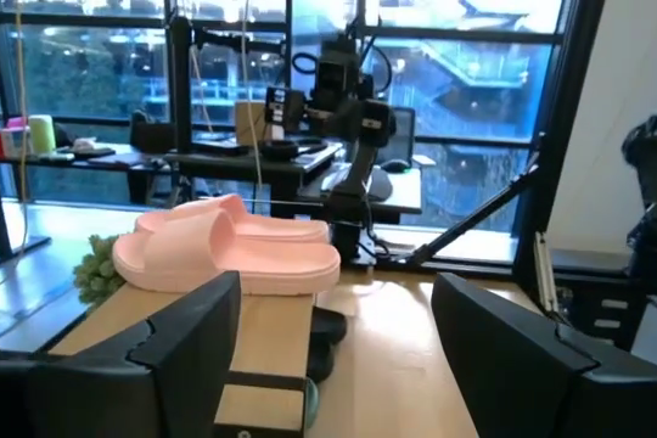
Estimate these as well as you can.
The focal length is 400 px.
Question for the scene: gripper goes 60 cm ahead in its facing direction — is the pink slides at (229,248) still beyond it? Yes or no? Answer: No
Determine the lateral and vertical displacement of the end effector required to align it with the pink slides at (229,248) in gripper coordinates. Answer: 9.4 cm left; 12.2 cm down.
